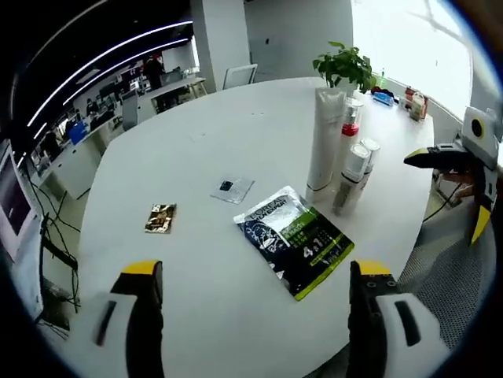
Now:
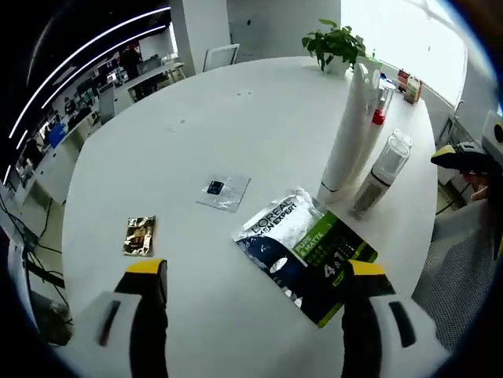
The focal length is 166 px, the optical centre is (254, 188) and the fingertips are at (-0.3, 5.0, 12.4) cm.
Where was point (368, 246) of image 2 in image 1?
[346, 238]
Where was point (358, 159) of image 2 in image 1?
[334, 164]
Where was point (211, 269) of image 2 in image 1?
[215, 244]
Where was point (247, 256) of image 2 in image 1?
[244, 235]
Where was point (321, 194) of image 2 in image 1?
[307, 194]
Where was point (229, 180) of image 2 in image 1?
[238, 181]
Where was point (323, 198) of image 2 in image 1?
[309, 197]
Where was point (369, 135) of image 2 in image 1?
[342, 145]
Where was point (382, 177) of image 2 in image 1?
[349, 175]
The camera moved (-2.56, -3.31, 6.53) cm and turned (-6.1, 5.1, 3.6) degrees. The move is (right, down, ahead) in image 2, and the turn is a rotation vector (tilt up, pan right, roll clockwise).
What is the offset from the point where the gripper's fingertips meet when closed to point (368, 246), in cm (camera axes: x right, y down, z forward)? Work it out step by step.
Match in image 1: (346, 238)
Lens distortion: too large to triangulate
Depth by eye ≈ 17.0 cm
Right of the camera ≈ 14.9 cm
Down from the camera ≈ 7.6 cm
From the fingertips = (right, down, depth) − fingertips = (14.9, 7.6, 17.0) − (-0.3, 5.0, 12.4) = (15.2, 2.6, 4.6) cm
Would the fingertips close on that exact spot? no
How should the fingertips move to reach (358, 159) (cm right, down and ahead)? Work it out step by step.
Match in image 1: (334, 164)
Lens distortion: too large to triangulate
Depth by eye ≈ 17.1 cm
Right of the camera ≈ 12.6 cm
Down from the camera ≈ -3.5 cm
From the fingertips = (right, down, depth) − fingertips = (12.6, -3.5, 17.1) − (-0.3, 5.0, 12.4) = (12.9, -8.5, 4.7) cm
Would the fingertips close on that exact spot? no
